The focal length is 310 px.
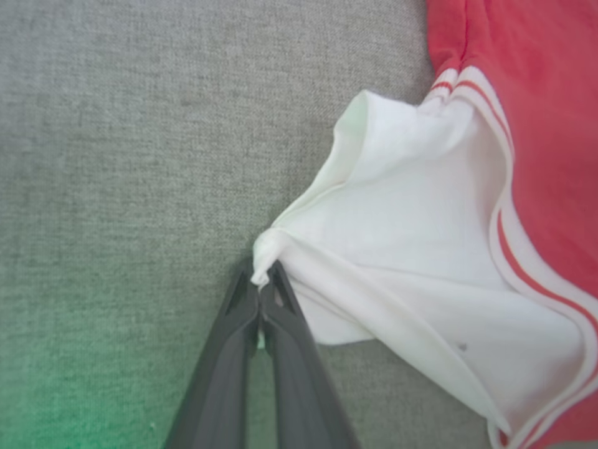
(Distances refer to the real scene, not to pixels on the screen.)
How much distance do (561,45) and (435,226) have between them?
0.132 m

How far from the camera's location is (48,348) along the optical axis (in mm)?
69

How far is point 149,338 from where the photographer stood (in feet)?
0.257

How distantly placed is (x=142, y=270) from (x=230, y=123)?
5.3cm

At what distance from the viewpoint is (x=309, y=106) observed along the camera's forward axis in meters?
0.110

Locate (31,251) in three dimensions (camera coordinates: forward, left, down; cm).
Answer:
(7.2, 7.0, 0.7)

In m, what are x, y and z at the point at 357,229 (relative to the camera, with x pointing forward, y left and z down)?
(0.111, -0.021, 0.002)

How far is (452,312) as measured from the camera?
0.118 m

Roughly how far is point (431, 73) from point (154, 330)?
0.144 meters

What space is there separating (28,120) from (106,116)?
0.021 meters

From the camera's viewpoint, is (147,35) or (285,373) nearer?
(285,373)

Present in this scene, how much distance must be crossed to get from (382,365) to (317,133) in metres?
0.083

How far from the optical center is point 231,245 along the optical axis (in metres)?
0.091

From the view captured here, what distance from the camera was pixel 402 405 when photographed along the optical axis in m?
0.104

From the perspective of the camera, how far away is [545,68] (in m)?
0.163

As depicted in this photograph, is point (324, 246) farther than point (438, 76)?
No

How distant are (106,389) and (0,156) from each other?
6.9 cm

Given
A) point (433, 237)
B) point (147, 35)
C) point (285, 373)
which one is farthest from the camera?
point (433, 237)

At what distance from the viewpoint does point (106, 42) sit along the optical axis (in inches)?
3.54

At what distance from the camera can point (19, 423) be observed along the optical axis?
6.4cm

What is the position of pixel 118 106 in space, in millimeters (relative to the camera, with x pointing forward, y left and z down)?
(87, 54, -35)

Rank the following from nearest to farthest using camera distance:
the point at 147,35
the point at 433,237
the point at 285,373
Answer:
the point at 285,373, the point at 147,35, the point at 433,237

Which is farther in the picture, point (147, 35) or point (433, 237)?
point (433, 237)
